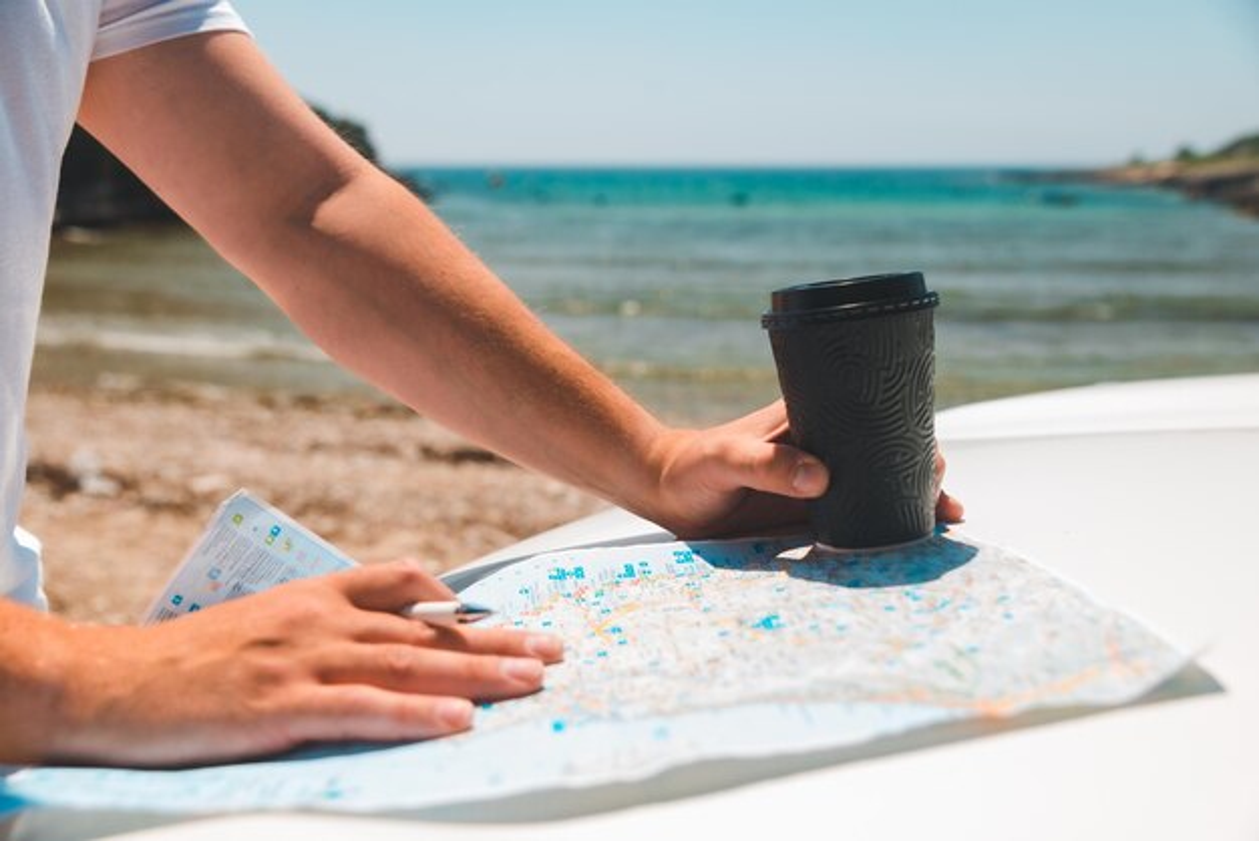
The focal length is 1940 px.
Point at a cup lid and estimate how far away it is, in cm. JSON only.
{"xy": [851, 298], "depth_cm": 98.4}
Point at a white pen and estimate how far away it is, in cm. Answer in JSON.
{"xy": [447, 612], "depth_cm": 92.5}
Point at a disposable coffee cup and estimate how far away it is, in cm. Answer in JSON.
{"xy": [861, 401], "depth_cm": 100.5}
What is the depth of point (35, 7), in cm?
104.1
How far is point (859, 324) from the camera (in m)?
0.984
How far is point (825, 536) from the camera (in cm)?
105.2
